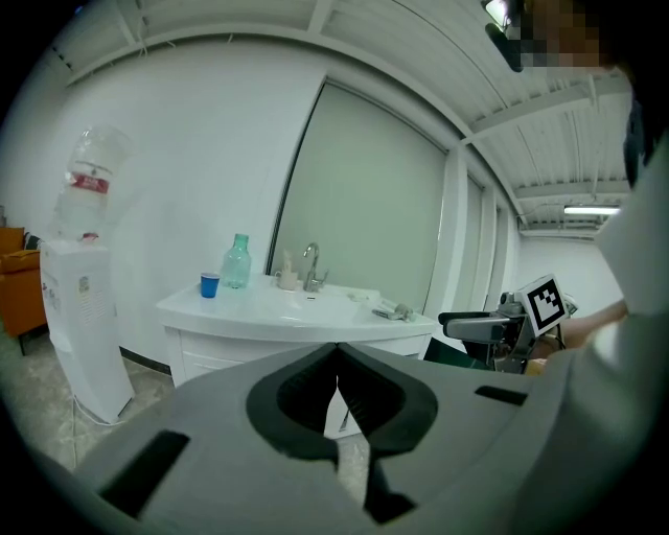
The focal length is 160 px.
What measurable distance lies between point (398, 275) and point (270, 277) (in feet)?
3.402

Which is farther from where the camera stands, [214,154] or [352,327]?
[214,154]

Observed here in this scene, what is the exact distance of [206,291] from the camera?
0.439m

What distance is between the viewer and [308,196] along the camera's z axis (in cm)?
99.7

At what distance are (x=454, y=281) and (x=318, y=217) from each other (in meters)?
1.488

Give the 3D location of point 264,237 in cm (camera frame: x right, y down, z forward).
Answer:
(-37.3, -15.4, 79.7)

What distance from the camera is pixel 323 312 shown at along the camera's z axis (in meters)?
0.577

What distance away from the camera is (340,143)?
1.026 meters

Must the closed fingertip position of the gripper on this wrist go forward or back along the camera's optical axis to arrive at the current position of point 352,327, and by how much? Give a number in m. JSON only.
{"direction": "forward", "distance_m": 0.352}

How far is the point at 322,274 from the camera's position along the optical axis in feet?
3.544

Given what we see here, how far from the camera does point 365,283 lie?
1.207 meters

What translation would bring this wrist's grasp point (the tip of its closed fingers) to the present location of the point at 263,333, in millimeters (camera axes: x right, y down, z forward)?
(-186, 117, 249)

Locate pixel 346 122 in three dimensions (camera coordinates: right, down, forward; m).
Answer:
(0.097, -1.176, 1.023)

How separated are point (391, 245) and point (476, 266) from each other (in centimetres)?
168.3

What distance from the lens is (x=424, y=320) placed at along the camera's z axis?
2.141ft

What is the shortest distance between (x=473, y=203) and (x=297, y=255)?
2.422m

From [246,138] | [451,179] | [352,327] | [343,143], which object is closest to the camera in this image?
[352,327]

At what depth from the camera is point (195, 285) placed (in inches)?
18.11

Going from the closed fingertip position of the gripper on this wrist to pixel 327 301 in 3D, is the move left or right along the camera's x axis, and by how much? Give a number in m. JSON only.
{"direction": "left", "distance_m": 0.042}

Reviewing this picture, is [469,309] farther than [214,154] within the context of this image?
Yes

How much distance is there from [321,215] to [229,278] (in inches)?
27.11

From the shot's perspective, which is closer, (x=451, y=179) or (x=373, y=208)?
(x=373, y=208)

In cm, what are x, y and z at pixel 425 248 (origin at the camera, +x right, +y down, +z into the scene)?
(89.3, -17.8, 141.1)

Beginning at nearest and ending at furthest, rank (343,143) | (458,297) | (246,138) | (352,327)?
(352,327)
(246,138)
(343,143)
(458,297)

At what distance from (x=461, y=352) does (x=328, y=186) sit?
1.348 metres

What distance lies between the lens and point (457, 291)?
66.06 inches

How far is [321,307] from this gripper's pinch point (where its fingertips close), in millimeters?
544
